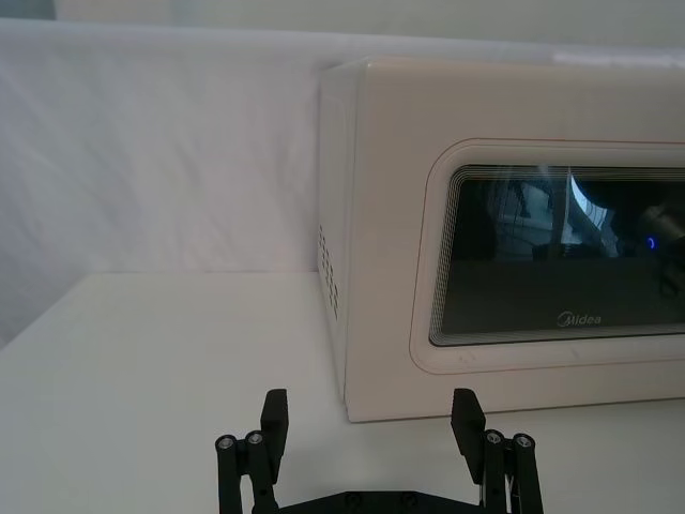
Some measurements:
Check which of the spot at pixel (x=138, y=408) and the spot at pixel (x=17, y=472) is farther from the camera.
spot at pixel (x=138, y=408)

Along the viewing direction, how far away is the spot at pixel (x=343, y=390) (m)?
0.309

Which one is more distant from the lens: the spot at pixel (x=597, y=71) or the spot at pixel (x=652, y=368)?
spot at pixel (x=652, y=368)

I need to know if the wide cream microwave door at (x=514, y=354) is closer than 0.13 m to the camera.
No

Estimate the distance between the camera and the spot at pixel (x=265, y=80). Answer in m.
0.476

